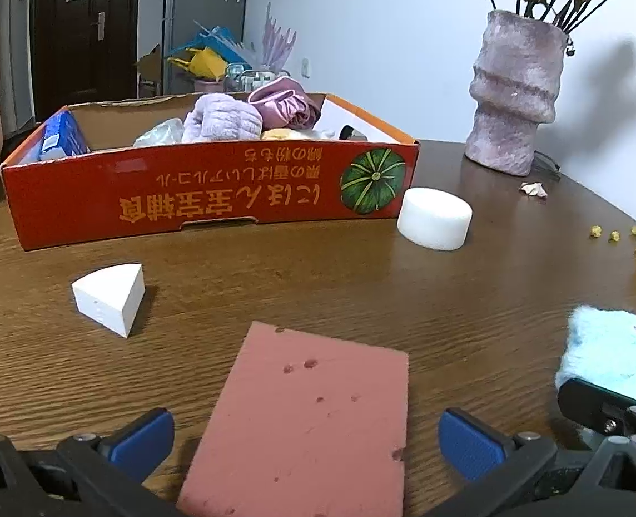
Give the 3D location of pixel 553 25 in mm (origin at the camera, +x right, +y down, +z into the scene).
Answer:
(316, -326, 434)

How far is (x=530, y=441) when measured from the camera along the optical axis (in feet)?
0.290

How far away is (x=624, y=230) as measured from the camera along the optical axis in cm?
47.3

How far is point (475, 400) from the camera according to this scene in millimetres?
194

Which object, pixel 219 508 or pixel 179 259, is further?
pixel 179 259

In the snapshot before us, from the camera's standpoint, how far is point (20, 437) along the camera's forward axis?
139 millimetres

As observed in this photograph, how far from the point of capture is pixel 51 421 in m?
0.150

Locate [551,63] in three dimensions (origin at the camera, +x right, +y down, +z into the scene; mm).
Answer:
(320, -280, 466)

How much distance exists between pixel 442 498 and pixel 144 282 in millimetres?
208

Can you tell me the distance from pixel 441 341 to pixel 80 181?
10.17 inches

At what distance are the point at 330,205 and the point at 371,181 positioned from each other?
3.9cm

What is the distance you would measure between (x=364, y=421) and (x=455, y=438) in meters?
0.034

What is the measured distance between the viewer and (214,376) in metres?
0.190

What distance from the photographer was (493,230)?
1.239 ft

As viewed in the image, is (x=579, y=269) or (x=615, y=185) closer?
(x=579, y=269)

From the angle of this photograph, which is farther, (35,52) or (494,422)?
(35,52)

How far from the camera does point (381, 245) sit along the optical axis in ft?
1.043

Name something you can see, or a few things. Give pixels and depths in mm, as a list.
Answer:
- purple vase (515,99): 500 mm
- pink sponge block (315,428): 135 mm
- white wedge sponge (112,294): 201 mm
- white round sponge (434,218): 315 mm
- red cardboard box (210,196): 296 mm
